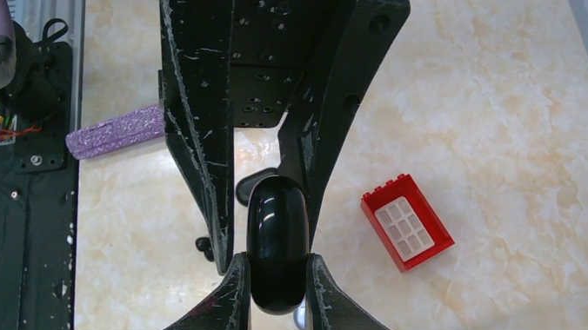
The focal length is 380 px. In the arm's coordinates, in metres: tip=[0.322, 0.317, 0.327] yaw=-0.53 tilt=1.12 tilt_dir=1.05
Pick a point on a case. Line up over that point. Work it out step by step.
Case: at (276, 234)
Where the gripper would land: (294, 294)
Gap right in the image ≈ -0.002 m
Gap up in the image ≈ 0.007 m
Image right, in the arm's axes = (cos(yaw), sin(yaw)) = (cos(-0.53), sin(-0.53)) = (0.863, -0.506)
Image up, in the arm's axes = (-sin(yaw), cos(yaw)) = (0.506, 0.863)
Move = gap right · image right + gap up · image up = -0.002 · (0.863, -0.506) + 0.007 · (0.506, 0.863) = (0.002, 0.007) m
New position = tip + move = (0.322, 0.317) + (0.002, 0.007) = (0.324, 0.324) m
Distance to move = √(0.002² + 0.007²) = 0.007 m
Lined up before the move (within 0.02 m)? 0.007 < 0.02, so yes
